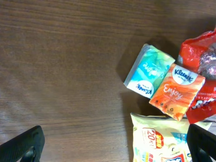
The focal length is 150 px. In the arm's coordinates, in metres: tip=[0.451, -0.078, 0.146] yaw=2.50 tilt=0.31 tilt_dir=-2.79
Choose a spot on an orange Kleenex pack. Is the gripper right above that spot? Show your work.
Orange Kleenex pack: at (177, 91)
Where the gripper would land: (100, 83)
Error right in the picture ~ 0.112 m
Error up in the picture ~ -0.006 m
Picture right, in the arm's axes = (cos(yaw), sin(yaw)) = (cos(2.50), sin(2.50)) = (-0.801, 0.598)
Picture up, in the arm's axes = (-sin(yaw), cos(yaw)) = (-0.598, -0.801)
Move = error right * picture right + error up * picture up = 0.112 * (-0.801, 0.598) + (-0.006) * (-0.598, -0.801) = (-0.086, 0.072) m
Goal = tip + move = (0.451, -0.078) + (-0.086, 0.072) = (0.365, -0.006) m
Distance to move = sqrt((-0.086)**2 + 0.072**2) = 0.112 m
Lined up (within 0.02 m)? 0.112 >= 0.02, so no
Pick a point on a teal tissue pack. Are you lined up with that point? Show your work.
Teal tissue pack: at (148, 72)
Where the gripper would land: (100, 83)
Error right in the picture ~ 0.073 m
Error up in the picture ~ 0.021 m
Picture right, in the arm's axes = (cos(yaw), sin(yaw)) = (cos(2.50), sin(2.50)) = (-0.801, 0.598)
Picture up, in the arm's axes = (-sin(yaw), cos(yaw)) = (-0.598, -0.801)
Move = error right * picture right + error up * picture up = 0.073 * (-0.801, 0.598) + 0.021 * (-0.598, -0.801) = (-0.071, 0.027) m
Goal = tip + move = (0.451, -0.078) + (-0.071, 0.027) = (0.380, -0.051) m
Distance to move = sqrt((-0.071)**2 + 0.027**2) = 0.076 m
Lined up (within 0.02 m)? 0.076 >= 0.02, so no
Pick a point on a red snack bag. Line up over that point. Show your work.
Red snack bag: at (210, 67)
Where the gripper would land: (100, 83)
Error right in the picture ~ 0.169 m
Error up in the picture ~ 0.029 m
Picture right, in the arm's axes = (cos(yaw), sin(yaw)) = (cos(2.50), sin(2.50)) = (-0.801, 0.598)
Picture up, in the arm's axes = (-sin(yaw), cos(yaw)) = (-0.598, -0.801)
Move = error right * picture right + error up * picture up = 0.169 * (-0.801, 0.598) + 0.029 * (-0.598, -0.801) = (-0.153, 0.078) m
Goal = tip + move = (0.451, -0.078) + (-0.153, 0.078) = (0.298, 0.000) m
Distance to move = sqrt((-0.153)**2 + 0.078**2) = 0.172 m
Lined up to begin with (within 0.02 m)? 0.172 >= 0.02, so no
